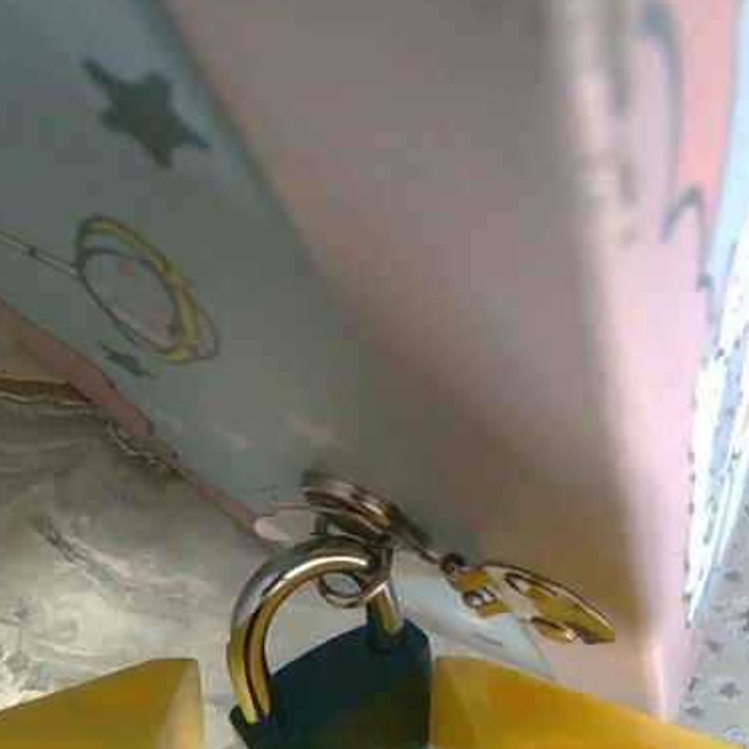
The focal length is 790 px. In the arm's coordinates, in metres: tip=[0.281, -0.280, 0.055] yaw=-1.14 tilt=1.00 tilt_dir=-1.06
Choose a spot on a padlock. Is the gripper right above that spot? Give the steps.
Padlock: pixel (331, 729)
Spot straight below the gripper: (315, 701)
Gap right in the picture ≈ -0.003 m
Gap up in the picture ≈ 0.000 m
Picture right, in the arm's axes = (cos(yaw), sin(yaw)) = (cos(-1.14), sin(-1.14)) = (0.418, -0.909)
Picture up, in the arm's axes = (-sin(yaw), cos(yaw)) = (0.909, 0.418)
Move = gap right × picture right + gap up × picture up = -0.003 × (0.418, -0.909) + 0.000 × (0.909, 0.418) = (-0.001, 0.003) m
New position = tip + move = (0.281, -0.280) + (-0.001, 0.003) = (0.280, -0.277) m
Distance to move = √((-0.001)² + 0.003²) = 0.003 m
Lined up (within 0.02 m)? 0.003 < 0.02, so yes
